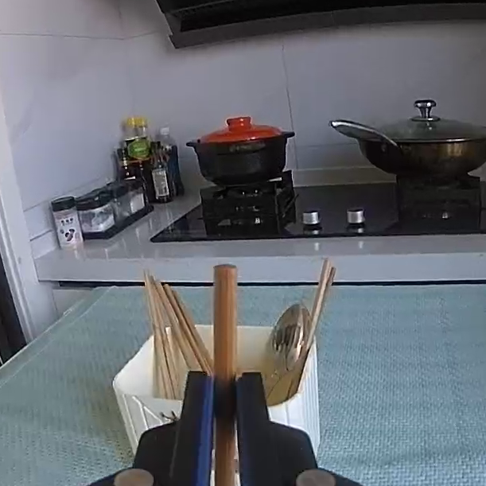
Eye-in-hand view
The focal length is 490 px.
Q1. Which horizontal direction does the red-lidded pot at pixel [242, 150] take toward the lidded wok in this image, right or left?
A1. right

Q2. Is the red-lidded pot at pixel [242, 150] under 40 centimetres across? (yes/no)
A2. yes

